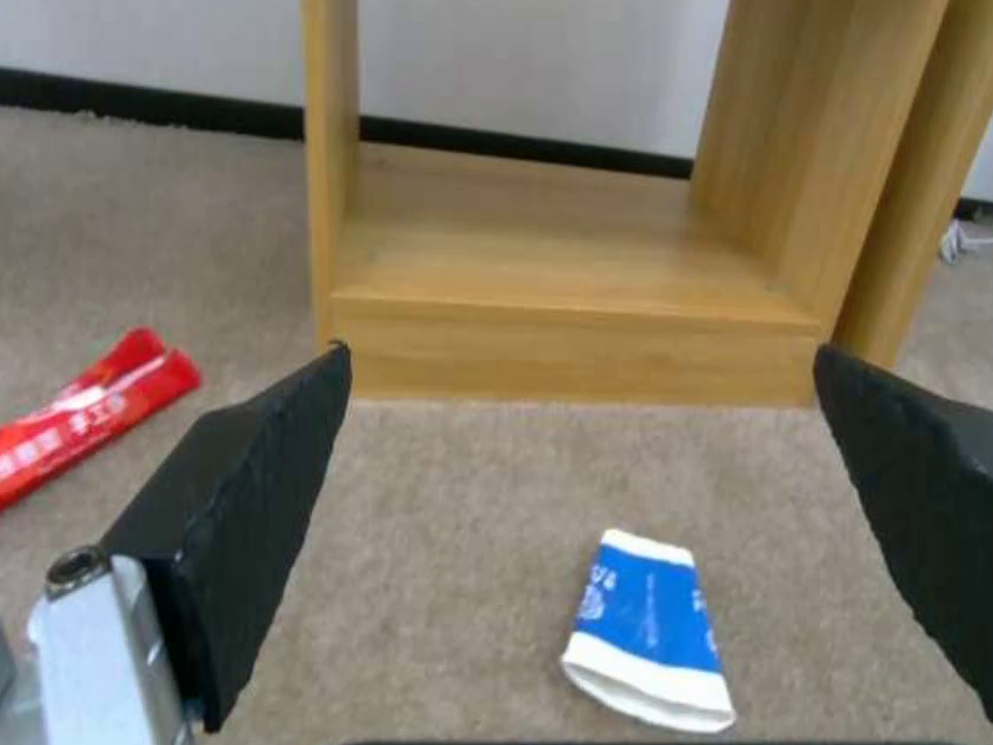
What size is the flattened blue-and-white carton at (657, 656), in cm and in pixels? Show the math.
Physical size ~ 13.3 cm
Endpoints: (637, 718), (692, 555)
Size in pixels = sqrt((692 - 637)**2 + (718 - 555)**2) = 172 px
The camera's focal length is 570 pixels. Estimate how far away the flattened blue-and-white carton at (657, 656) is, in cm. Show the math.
Depth = focal length * physical size / size in pixels = 570 * 13.3 / 172 = 44.1 cm
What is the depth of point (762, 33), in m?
0.805
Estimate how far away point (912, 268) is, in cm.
66.5
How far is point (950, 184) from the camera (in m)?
0.628
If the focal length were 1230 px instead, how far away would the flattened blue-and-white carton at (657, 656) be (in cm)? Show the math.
Depth = focal length * physical size / size in pixels = 1230 * 13.3 / 172 = 95.1 cm
